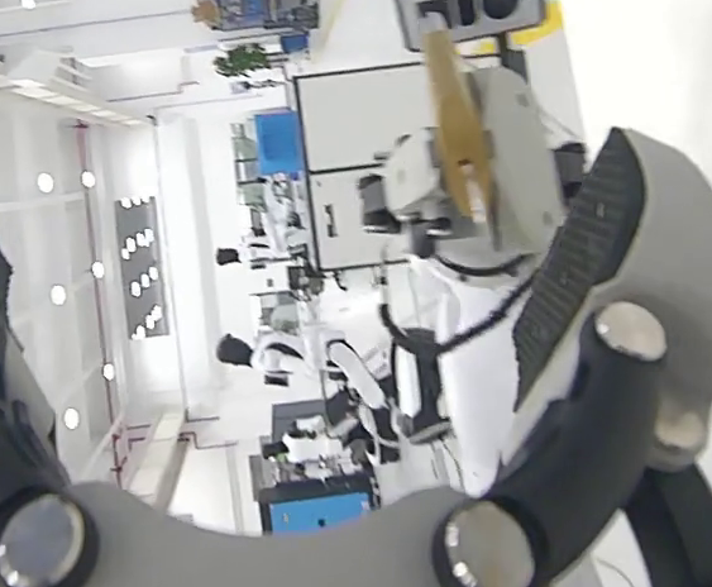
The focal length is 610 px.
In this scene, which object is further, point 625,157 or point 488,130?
point 488,130

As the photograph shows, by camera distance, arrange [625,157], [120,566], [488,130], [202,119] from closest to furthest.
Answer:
[120,566]
[625,157]
[488,130]
[202,119]

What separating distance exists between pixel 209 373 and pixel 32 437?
6906 millimetres

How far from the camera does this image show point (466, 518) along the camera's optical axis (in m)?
0.068

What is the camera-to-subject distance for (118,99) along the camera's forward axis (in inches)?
233.75

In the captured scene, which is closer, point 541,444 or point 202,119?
point 541,444

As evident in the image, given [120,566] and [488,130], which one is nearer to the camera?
[120,566]

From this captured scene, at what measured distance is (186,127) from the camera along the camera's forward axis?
20.158ft

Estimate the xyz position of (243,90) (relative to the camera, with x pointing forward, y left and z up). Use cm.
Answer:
(598.8, 106.8, 208.0)

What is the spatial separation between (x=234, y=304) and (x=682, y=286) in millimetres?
6694

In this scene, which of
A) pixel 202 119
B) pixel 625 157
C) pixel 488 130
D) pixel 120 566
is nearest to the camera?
pixel 120 566

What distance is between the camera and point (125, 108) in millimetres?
5990

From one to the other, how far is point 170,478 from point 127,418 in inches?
31.35

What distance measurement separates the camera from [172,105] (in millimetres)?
6064

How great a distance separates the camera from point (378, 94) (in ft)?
7.376

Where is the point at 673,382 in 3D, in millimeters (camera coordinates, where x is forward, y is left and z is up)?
(91, -41, -11)

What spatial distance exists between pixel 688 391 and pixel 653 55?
1.742 ft

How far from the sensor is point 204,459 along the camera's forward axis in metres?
6.719

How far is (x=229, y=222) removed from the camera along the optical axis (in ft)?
21.000

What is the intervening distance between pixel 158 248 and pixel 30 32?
9.064 feet

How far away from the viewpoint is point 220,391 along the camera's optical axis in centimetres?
679.4

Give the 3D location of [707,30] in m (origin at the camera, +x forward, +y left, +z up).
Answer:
(0.460, -0.268, 0.195)

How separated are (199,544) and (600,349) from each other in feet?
0.174
